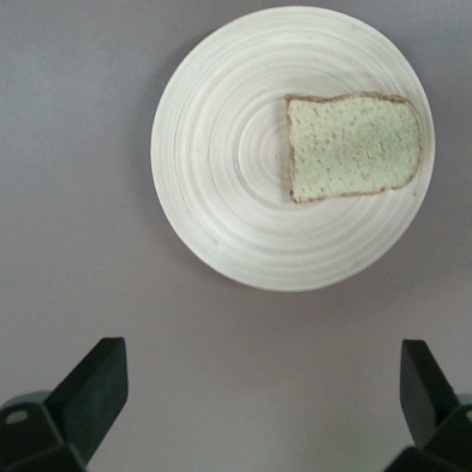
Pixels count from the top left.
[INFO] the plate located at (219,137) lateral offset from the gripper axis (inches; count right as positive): -3
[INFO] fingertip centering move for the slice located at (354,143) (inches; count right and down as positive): [3, -3]
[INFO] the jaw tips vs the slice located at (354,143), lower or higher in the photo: lower
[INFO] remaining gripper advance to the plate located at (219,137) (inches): 13
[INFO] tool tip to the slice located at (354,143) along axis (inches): 14
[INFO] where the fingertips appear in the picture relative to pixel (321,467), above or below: above
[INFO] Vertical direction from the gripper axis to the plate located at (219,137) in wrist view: up
